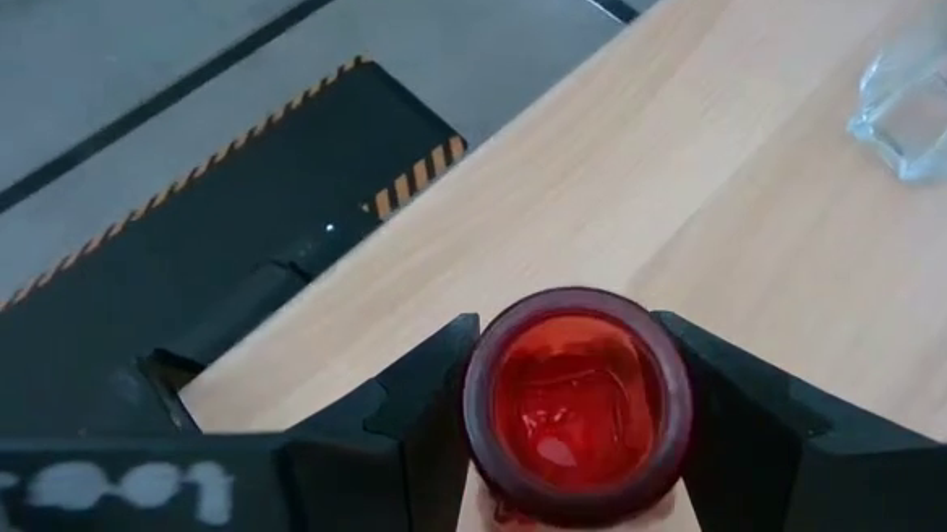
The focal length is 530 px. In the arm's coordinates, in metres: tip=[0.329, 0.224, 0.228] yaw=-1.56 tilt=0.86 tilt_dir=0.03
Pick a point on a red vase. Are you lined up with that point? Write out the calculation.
Red vase: pixel (574, 403)
Where the gripper would land if lowered straight down: (557, 417)
Error right in the picture ≈ -0.001 m
Error up in the picture ≈ -0.018 m, ignoring height (the point only appears above the landing spot because of the viewpoint)
Picture right, in the arm's axes = (cos(yaw), sin(yaw)) = (cos(-1.56), sin(-1.56)) = (0.011, -1.000)
Picture up, in the arm's axes = (-sin(yaw), cos(yaw)) = (1.000, 0.011)
Move = error right × picture right + error up × picture up = -0.001 × (0.011, -1.000) + (-0.018) × (1.000, 0.011) = (-0.018, 0.001) m
New position = tip + move = (0.329, 0.224) + (-0.018, 0.001) = (0.311, 0.225) m
Length of the move = √((-0.018)² + 0.001²) = 0.018 m
Lined up (within 0.02 m)? 0.018 < 0.02, so yes
